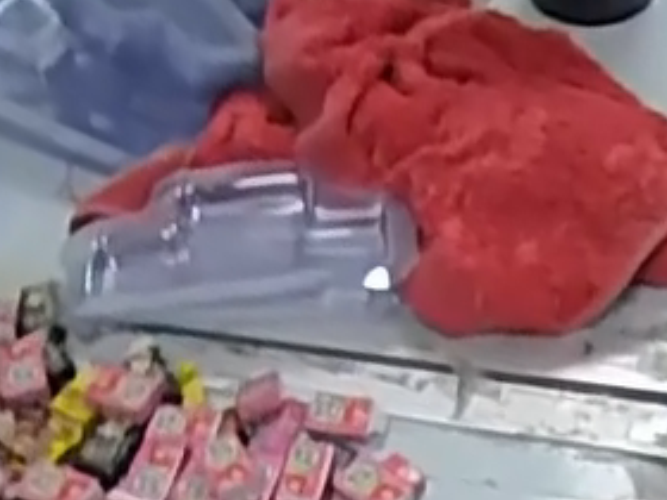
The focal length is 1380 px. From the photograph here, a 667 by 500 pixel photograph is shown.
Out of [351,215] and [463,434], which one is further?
[351,215]

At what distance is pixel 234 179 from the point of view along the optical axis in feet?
1.921

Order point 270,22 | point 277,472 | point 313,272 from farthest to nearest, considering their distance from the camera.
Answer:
point 270,22 → point 313,272 → point 277,472

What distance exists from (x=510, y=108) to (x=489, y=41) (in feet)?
0.239

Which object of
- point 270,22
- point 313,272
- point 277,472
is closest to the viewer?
point 277,472

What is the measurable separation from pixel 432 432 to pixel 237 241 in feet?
0.417

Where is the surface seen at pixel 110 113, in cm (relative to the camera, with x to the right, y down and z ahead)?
(-10.3, -6.3, 66.0)

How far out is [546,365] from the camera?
1.736 feet

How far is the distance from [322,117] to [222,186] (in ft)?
0.167

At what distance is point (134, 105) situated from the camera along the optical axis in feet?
2.140

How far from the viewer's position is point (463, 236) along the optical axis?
0.534m

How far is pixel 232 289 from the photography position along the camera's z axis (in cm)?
55.9

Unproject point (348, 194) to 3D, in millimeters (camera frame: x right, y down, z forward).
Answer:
(7, -23, 578)

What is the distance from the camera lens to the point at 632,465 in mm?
491

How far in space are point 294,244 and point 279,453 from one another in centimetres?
11.0

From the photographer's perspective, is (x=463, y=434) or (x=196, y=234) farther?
(x=196, y=234)

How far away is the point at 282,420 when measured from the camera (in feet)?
1.675

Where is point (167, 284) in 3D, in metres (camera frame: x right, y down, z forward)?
(-0.067, 0.014, 0.572)

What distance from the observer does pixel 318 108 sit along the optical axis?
23.43 inches

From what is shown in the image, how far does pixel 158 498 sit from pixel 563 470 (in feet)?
0.480

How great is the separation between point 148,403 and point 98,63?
0.203 metres

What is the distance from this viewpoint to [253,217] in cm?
58.7

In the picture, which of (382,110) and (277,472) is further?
(382,110)
